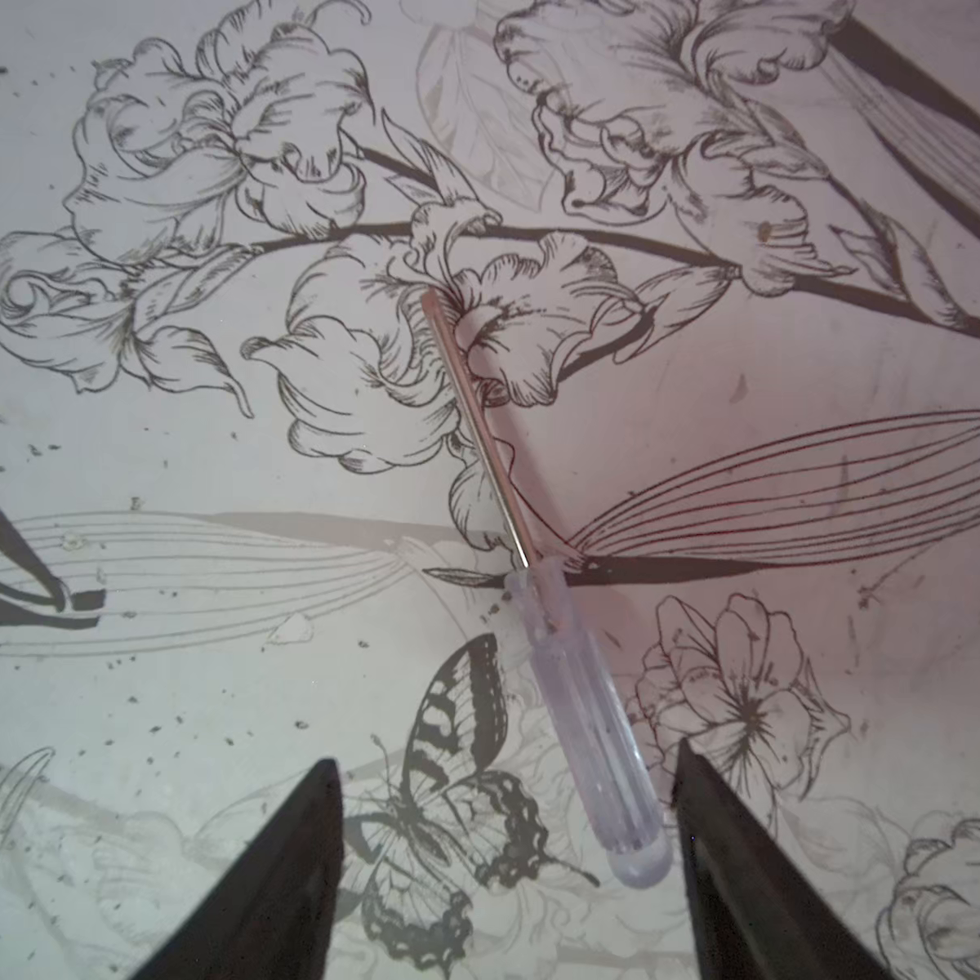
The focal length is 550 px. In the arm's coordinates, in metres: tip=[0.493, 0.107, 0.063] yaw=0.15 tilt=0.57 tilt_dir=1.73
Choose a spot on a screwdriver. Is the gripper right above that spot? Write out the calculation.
Screwdriver: at (585, 720)
Going straight down, the gripper lands at: (502, 705)
Error right in the picture: about 0.020 m
Error up in the picture: about -0.002 m
Picture right, in the arm's axes = (cos(yaw), sin(yaw)) = (cos(0.15), sin(0.15)) = (0.989, 0.149)
Picture up, in the arm's axes = (-sin(yaw), cos(yaw)) = (-0.149, 0.989)
Move = error right * picture right + error up * picture up = 0.020 * (0.989, 0.149) + (-0.002) * (-0.149, 0.989) = (0.020, 0.001) m
Goal = tip + move = (0.493, 0.107) + (0.020, 0.001) = (0.513, 0.108) m
Distance to move = sqrt(0.020^2 + 0.001^2) = 0.02002 m
Lined up (within 0.02 m)? 0.02002 >= 0.02, so no
